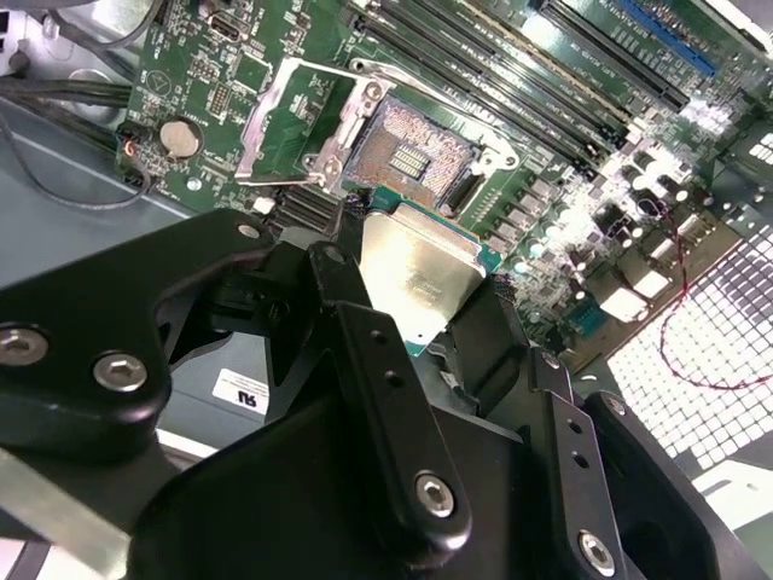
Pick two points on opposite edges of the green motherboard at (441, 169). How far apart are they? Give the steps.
Real span ≈ 31.6 cm
Endpoints: (150, 169), (715, 169)
Span in pixels = 715 - 150 = 565 px
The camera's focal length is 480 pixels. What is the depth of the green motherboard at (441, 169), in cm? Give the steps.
Depth = focal length × real span / span in pixels = 480 × 31.6 / 565 = 26.8 cm
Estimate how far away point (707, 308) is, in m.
0.248
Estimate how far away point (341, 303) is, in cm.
9.3
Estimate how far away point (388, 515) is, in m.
0.060
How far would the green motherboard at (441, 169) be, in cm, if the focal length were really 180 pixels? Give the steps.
Depth = focal length × real span / span in pixels = 180 × 31.6 / 565 = 10.1 cm
